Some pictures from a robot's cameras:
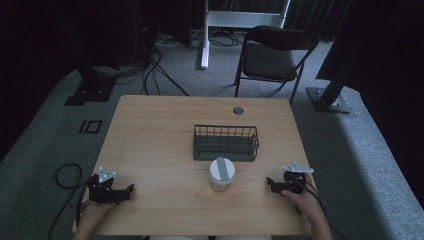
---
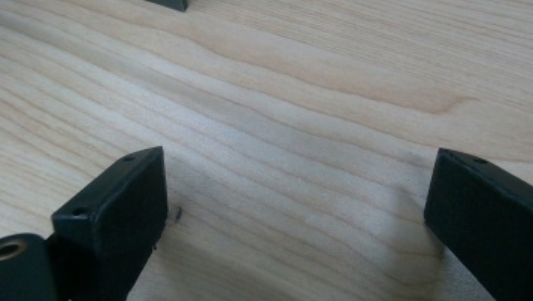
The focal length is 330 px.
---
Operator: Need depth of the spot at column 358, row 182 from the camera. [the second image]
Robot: about 107mm
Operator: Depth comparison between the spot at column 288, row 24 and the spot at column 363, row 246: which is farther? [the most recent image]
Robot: the spot at column 288, row 24
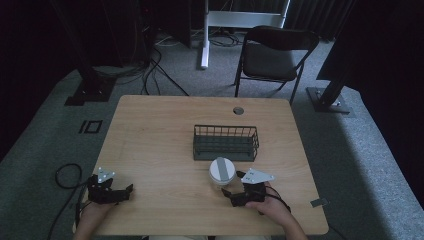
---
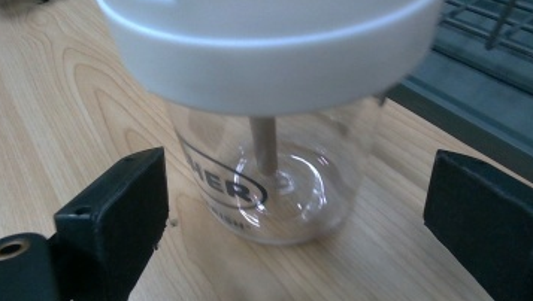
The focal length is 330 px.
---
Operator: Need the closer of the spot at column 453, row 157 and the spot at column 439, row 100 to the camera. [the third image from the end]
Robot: the spot at column 453, row 157
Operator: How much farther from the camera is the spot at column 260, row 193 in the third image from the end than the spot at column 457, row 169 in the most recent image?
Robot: 26mm
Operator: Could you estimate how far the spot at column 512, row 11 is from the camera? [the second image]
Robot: about 146mm
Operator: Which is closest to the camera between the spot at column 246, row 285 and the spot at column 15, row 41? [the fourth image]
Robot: the spot at column 246, row 285
